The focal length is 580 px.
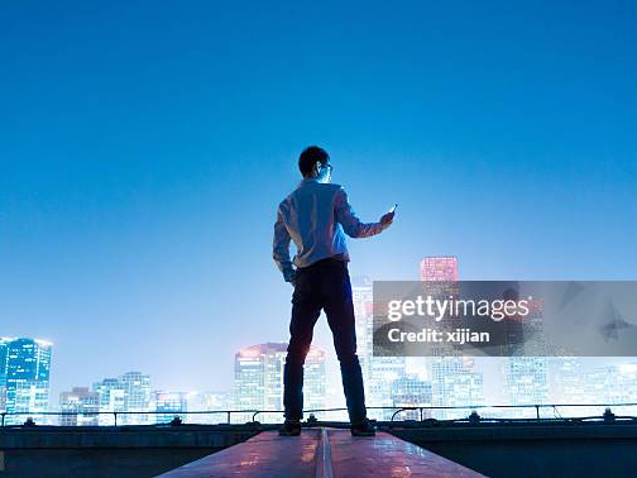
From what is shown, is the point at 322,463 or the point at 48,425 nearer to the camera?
the point at 322,463

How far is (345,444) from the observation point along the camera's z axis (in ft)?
11.6

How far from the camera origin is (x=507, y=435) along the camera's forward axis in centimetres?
762

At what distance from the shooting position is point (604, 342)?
2915cm

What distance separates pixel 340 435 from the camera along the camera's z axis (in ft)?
15.2

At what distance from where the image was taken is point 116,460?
8.04 meters

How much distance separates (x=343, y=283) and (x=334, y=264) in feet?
0.64

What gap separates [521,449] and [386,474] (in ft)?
21.5

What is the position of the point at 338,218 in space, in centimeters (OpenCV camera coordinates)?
(18, -20, 546)

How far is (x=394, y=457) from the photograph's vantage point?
2.51 meters

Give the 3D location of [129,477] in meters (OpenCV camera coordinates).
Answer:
(-2.62, 3.31, 7.93)

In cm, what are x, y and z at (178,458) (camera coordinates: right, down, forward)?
(-195, 306, 799)

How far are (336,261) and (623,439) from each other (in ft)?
16.8

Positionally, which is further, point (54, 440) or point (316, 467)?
point (54, 440)

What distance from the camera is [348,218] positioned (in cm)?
541

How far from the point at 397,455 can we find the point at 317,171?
11.7ft

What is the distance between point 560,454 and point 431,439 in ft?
5.42

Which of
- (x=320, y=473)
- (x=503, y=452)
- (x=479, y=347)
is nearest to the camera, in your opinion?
(x=320, y=473)

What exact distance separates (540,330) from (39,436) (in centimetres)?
3169

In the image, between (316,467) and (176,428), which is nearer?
(316,467)

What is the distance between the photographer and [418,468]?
2.05 m

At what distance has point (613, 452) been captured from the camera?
24.9 feet

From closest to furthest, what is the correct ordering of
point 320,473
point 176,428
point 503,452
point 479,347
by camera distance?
1. point 320,473
2. point 503,452
3. point 176,428
4. point 479,347
